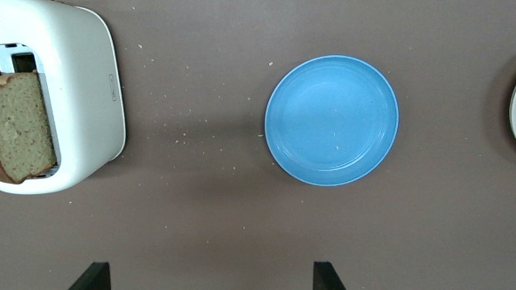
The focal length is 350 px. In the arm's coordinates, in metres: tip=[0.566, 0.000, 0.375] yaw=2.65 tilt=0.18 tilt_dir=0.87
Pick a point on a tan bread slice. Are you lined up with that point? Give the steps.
Tan bread slice: pixel (11, 137)
Going straight down, the gripper lands at: (237, 114)
Offset right in the picture ≈ -0.215 m
Offset up in the picture ≈ 0.021 m (measured parallel to the ground, though from here the point appears below the landing spot)
Picture right, in the arm's axes = (cos(yaw), sin(yaw)) = (cos(2.65), sin(2.65)) = (-0.882, 0.472)
Picture up, in the arm's axes = (-sin(yaw), cos(yaw)) = (-0.472, -0.882)
Move = offset right · picture right + offset up · picture up = -0.215 · (-0.882, 0.472) + 0.021 · (-0.472, -0.882) = (0.180, -0.120) m
New position = tip + move = (0.566, 0.000) + (0.180, -0.120) = (0.746, -0.120) m
Distance to move = √(0.180² + (-0.120)²) = 0.216 m
Lined up (within 0.02 m)? 0.216 ≥ 0.02, so no
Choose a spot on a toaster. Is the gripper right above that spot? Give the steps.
Toaster: pixel (7, 33)
Going straight down, the gripper lands at: (237, 114)
Offset right in the picture ≈ -0.232 m
Offset up in the picture ≈ 0.122 m
Picture right, in the arm's axes = (cos(yaw), sin(yaw)) = (cos(2.65), sin(2.65)) = (-0.882, 0.472)
Picture up, in the arm's axes = (-sin(yaw), cos(yaw)) = (-0.472, -0.882)
Move = offset right · picture right + offset up · picture up = -0.232 · (-0.882, 0.472) + 0.122 · (-0.472, -0.882) = (0.147, -0.217) m
New position = tip + move = (0.566, 0.000) + (0.147, -0.217) = (0.713, -0.217) m
Distance to move = √(0.147² + (-0.217)²) = 0.262 m
Lined up (within 0.02 m)? 0.262 ≥ 0.02, so no
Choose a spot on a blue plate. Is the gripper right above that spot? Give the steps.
Blue plate: pixel (331, 113)
Going straight down, the gripper lands at: (237, 114)
Offset right in the picture ≈ 0.146 m
Offset up in the picture ≈ -0.001 m
Picture right, in the arm's axes = (cos(yaw), sin(yaw)) = (cos(2.65), sin(2.65)) = (-0.882, 0.472)
Picture up, in the arm's axes = (-sin(yaw), cos(yaw)) = (-0.472, -0.882)
Move = offset right · picture right + offset up · picture up = 0.146 · (-0.882, 0.472) + (-0.001) · (-0.472, -0.882) = (-0.128, 0.070) m
New position = tip + move = (0.566, 0.000) + (-0.128, 0.070) = (0.438, 0.070) m
Distance to move = √((-0.128)² + 0.070²) = 0.146 m
Lined up (within 0.02 m)? 0.146 ≥ 0.02, so no
